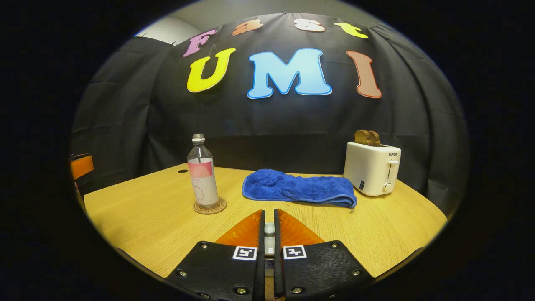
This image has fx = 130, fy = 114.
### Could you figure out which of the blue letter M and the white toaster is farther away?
the blue letter M

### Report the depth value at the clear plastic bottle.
25.8 centimeters

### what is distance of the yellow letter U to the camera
56.1 centimeters

